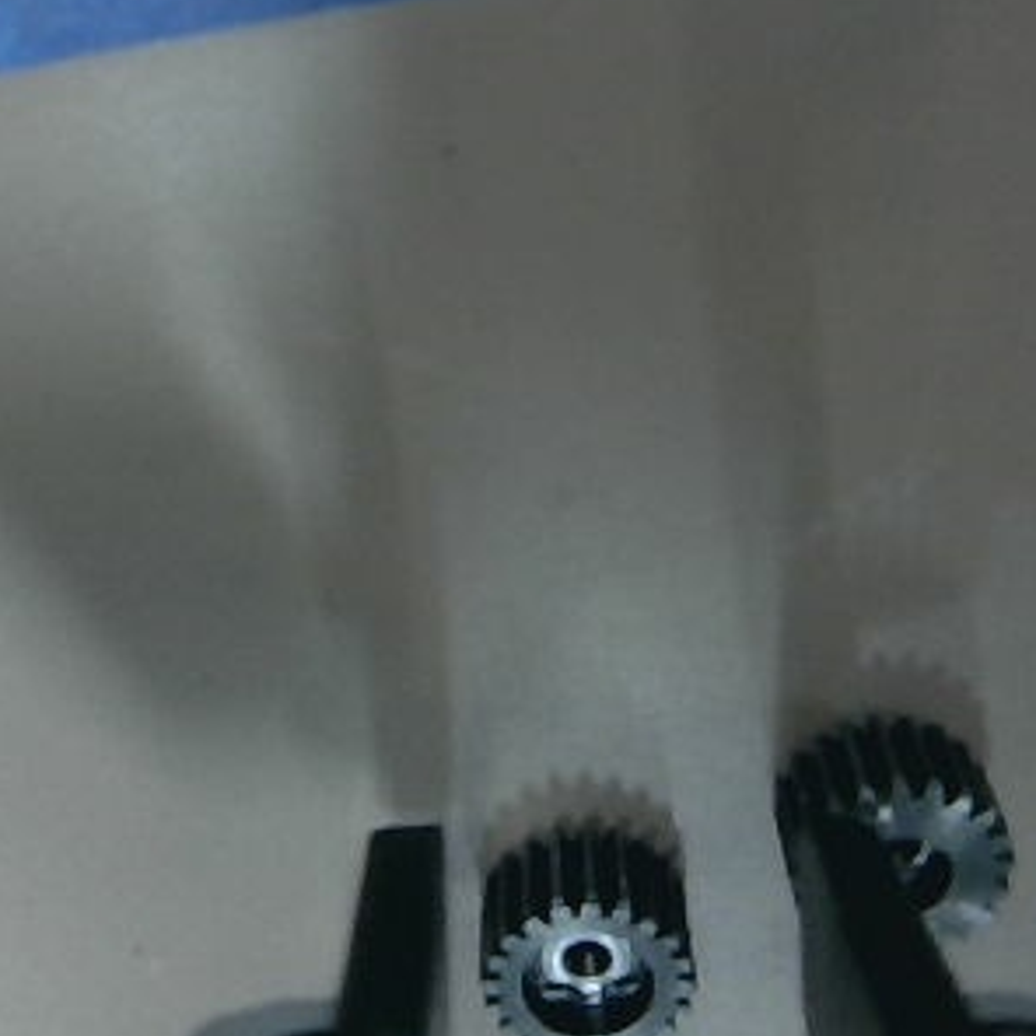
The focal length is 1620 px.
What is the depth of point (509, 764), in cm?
16.3
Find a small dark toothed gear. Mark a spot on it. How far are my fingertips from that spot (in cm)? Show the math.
Where the fingertips would meet: pixel (621, 924), depth ≈ 16.0 cm
Small dark toothed gear: pixel (582, 922), depth ≈ 15.8 cm
Ahead = object depth − fingertip depth = 15.8 − 16.0 = -0.2 cm
Right of the fingertips ≈ -0.4 cm
Down from the fingertips ≈ -0.1 cm
Distance = √(ahead² + right² + down²) = √((-0.2)² + (-0.4)² + (-0.1)²) = 0.5 cm
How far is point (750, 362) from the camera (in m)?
0.147
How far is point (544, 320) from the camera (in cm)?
14.5
